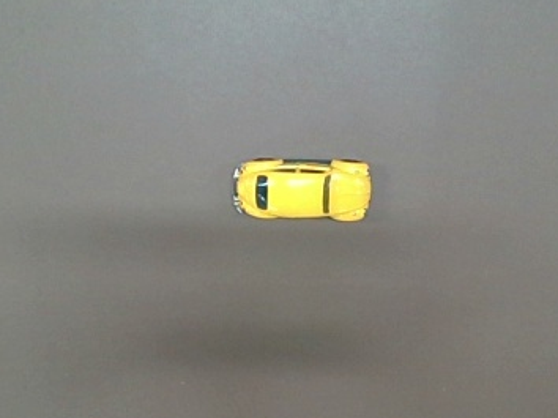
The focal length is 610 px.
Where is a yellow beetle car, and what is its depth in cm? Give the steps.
Position in the image: (271, 186)
Endpoints: (233, 188), (370, 191)
Span in the image = sqrt((370 - 233)^2 + (191 - 188)^2) = 137 px
Physical span: about 10.7 cm
Distance from the camera = focal length * physical span / span in the image = 610 * 10.7 / 137 = 47.6 cm
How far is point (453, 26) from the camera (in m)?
0.468
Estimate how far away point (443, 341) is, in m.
0.540
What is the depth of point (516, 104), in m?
0.485
